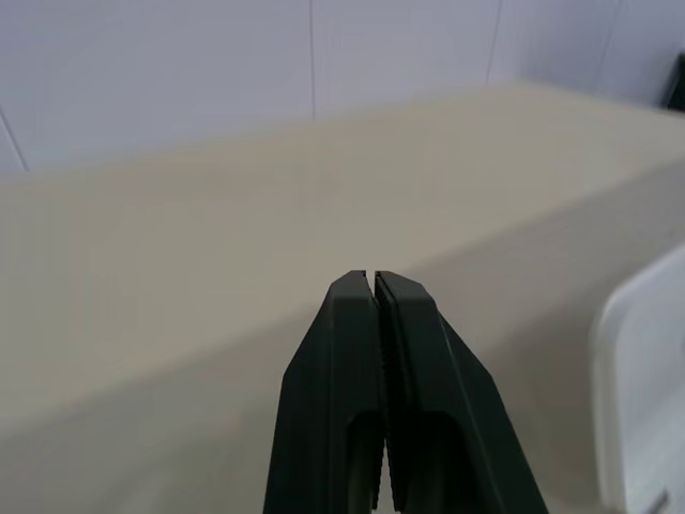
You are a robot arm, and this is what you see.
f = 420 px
Question: How far does the camera sit from the point at (324, 323)? Use centimeters.
Answer: 7.2 cm

Question: Okay, the point at (322, 89) versus the point at (422, 362): which one's closer to the camera?
Answer: the point at (422, 362)

Question: how far away is the point at (326, 45) from the camera in this shot
Use centimeters.
Answer: 62.5 cm

Question: Distance of the point at (355, 335) from the lens? Use centimeters.
Answer: 6.9 cm

Question: Depth reading at the point at (356, 308)? Use centimeters.
Answer: 7.5 cm

Question: For this image, determine the depth of the point at (431, 316). Use centimeters.
Answer: 7.3 cm

